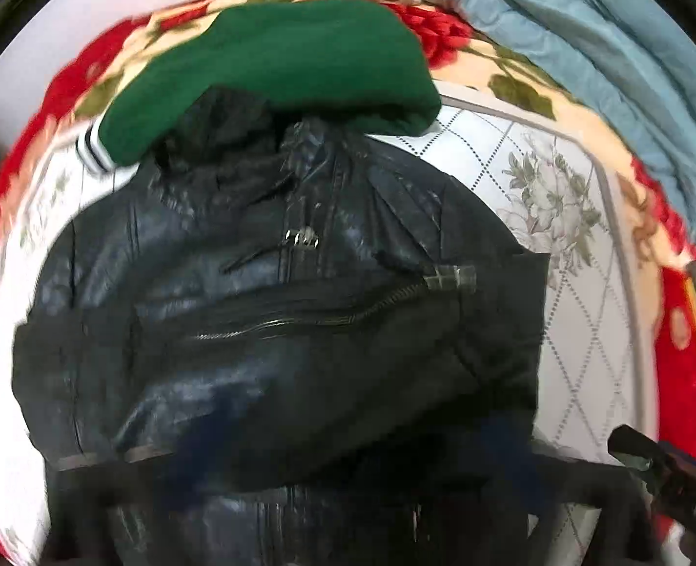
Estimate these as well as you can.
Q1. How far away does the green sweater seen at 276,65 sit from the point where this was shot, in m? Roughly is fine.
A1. ~0.20 m

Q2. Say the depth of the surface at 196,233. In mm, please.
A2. ~206 mm

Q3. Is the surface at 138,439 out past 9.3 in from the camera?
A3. No

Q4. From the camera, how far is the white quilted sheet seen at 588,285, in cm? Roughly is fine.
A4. ~21 cm

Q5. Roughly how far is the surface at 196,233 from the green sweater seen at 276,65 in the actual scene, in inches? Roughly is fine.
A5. ~6 in

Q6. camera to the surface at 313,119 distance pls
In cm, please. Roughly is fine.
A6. ~23 cm

